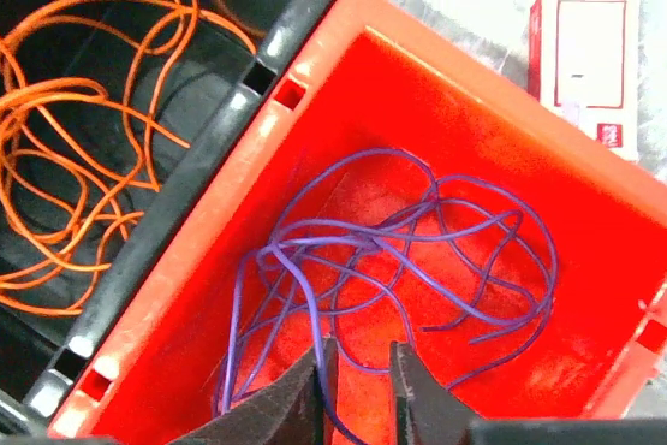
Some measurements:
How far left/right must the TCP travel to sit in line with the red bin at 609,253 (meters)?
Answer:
For the red bin at 609,253: 0.074 m right.
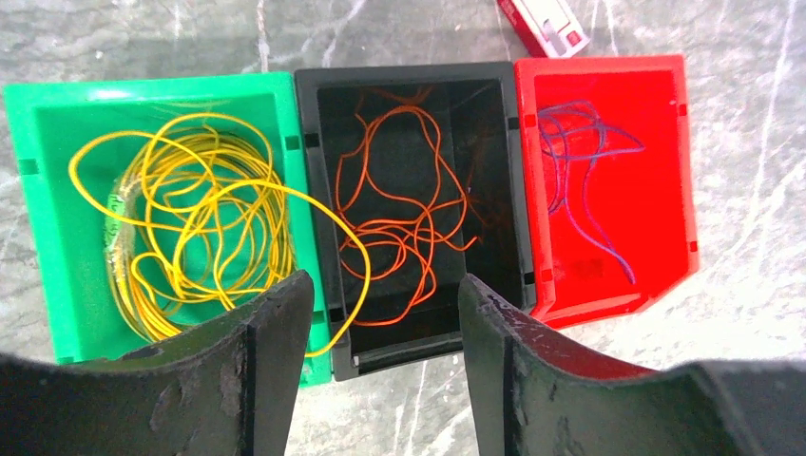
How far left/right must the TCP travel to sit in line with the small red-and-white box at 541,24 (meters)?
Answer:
For the small red-and-white box at 541,24: 0.106 m right.
